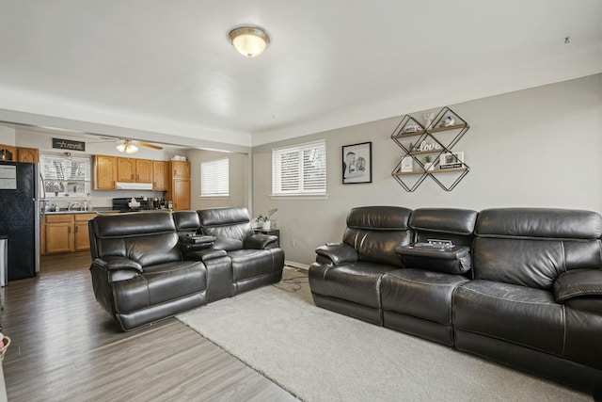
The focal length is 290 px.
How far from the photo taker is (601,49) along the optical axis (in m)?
2.58

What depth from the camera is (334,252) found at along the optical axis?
129 inches

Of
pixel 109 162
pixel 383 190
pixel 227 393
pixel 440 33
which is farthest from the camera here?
pixel 109 162

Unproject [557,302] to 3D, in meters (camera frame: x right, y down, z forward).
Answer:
(1.75, 0.69, 1.97)

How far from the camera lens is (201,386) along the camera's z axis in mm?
1907

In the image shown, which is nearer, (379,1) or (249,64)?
(379,1)

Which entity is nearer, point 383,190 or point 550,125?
point 550,125

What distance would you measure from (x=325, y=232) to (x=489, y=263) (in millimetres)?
2477

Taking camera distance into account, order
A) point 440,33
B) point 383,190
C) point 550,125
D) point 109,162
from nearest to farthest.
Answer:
point 440,33 → point 550,125 → point 383,190 → point 109,162

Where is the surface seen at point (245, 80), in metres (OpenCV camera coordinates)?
(-0.62, -1.37, 3.27)

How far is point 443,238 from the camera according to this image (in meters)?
3.11

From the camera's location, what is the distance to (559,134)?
280 cm

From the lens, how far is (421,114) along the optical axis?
3.66 meters

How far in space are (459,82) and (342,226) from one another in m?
2.44

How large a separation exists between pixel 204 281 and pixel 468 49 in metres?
3.51

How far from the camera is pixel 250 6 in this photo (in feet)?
6.52

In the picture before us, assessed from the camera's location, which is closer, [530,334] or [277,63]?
[530,334]

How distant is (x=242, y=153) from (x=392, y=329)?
15.1 feet

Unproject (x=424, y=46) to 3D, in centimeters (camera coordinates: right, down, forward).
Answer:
(110, -137, 256)

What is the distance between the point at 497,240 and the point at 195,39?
10.7 ft

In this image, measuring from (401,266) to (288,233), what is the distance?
259 centimetres

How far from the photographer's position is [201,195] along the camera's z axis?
7.79 meters

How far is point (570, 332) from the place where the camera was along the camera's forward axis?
1.79m
